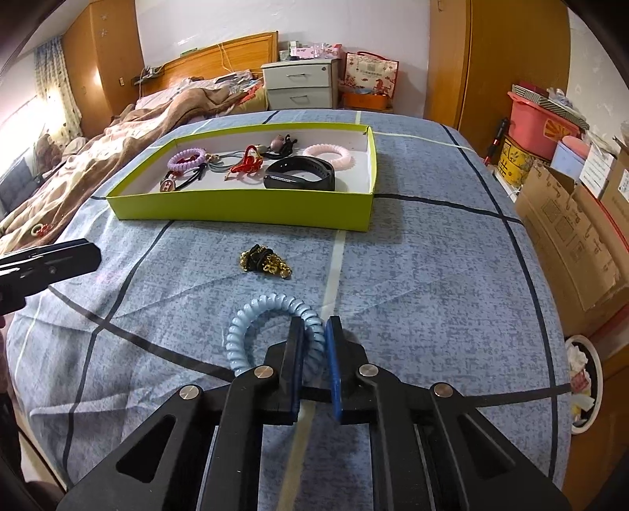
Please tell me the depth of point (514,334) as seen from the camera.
0.107 m
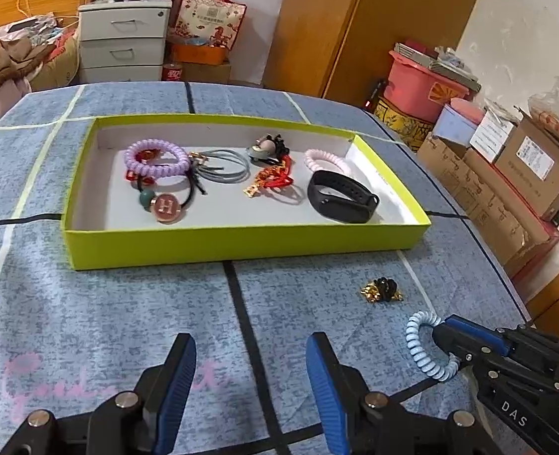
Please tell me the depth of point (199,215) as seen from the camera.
0.214 m
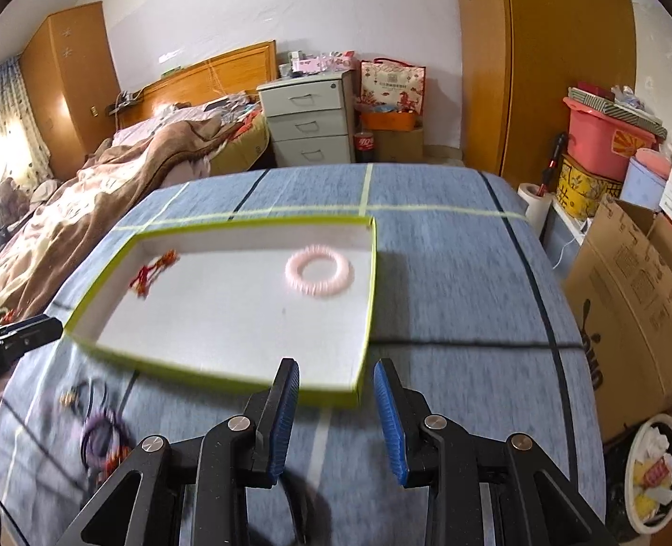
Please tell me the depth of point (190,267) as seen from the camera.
0.265 m
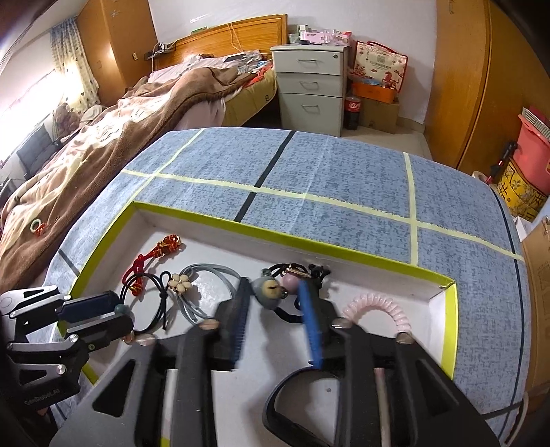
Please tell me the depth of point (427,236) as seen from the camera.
0.151 m
